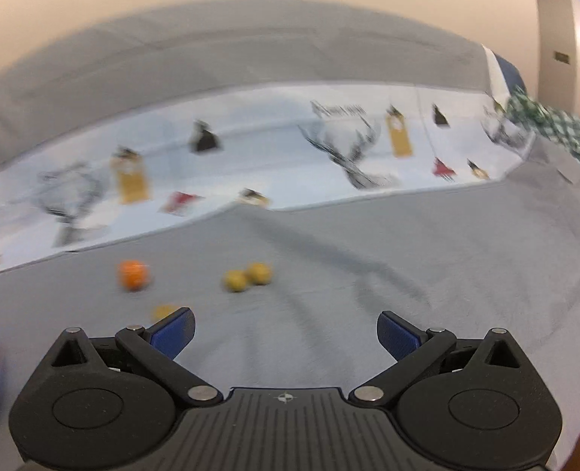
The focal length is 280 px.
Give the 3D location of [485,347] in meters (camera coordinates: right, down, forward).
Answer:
(0.062, 0.034, 0.067)

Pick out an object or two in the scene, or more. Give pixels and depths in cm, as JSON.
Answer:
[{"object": "printed cloth", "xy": [289, 151], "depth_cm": 56.8}, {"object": "grey bed", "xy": [402, 256], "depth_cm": 36.0}]

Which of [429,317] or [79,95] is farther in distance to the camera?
[79,95]

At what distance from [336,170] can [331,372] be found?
449 millimetres

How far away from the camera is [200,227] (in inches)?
17.00

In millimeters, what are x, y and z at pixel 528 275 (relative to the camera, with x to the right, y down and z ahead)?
(360, 56, 307)

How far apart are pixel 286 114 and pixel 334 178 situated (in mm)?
164

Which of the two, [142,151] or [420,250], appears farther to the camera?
[142,151]

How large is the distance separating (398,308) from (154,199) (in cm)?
47.5

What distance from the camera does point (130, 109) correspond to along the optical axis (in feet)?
1.480

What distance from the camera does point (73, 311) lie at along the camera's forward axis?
28.3 cm

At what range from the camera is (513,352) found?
2.45 inches

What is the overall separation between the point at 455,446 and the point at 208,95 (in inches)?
23.00

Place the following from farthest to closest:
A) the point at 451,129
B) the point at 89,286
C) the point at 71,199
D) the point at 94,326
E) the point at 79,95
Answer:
the point at 451,129 → the point at 71,199 → the point at 79,95 → the point at 89,286 → the point at 94,326

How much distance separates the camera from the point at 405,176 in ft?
1.966

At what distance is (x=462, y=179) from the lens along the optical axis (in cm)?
60.4

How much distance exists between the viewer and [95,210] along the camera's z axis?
1.591 ft

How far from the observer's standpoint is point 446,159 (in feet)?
2.118
